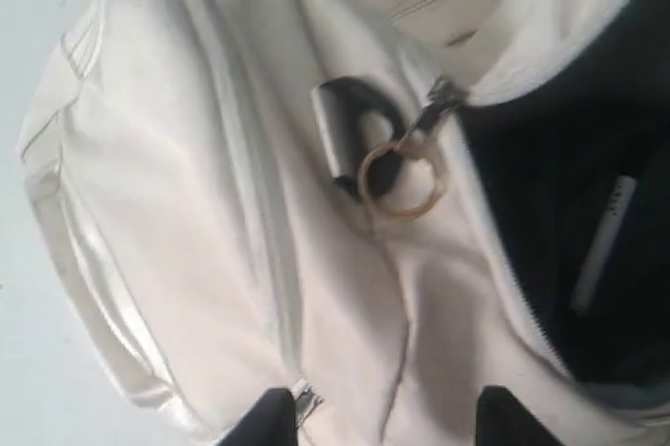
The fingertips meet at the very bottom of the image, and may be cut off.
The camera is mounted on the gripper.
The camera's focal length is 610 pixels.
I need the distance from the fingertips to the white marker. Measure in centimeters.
approximately 30.2 centimeters
